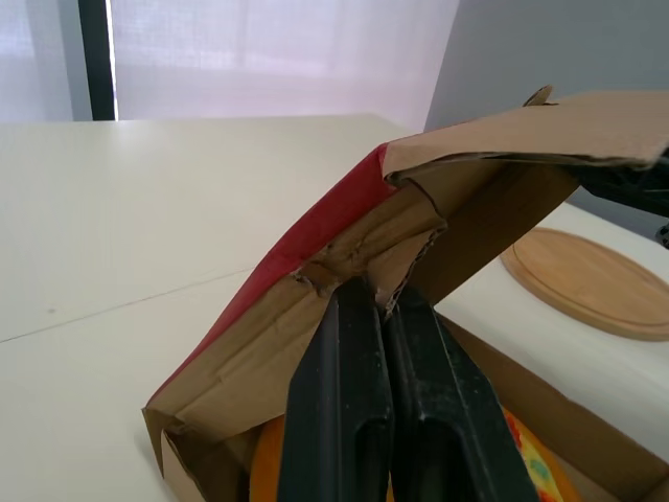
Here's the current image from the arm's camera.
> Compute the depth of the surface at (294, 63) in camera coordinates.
917 mm.
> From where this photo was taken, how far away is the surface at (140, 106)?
811 mm.
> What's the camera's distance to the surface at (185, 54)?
800 mm.
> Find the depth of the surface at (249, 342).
120 mm.
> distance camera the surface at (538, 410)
246 mm.
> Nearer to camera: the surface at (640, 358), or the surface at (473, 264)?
The surface at (473, 264).
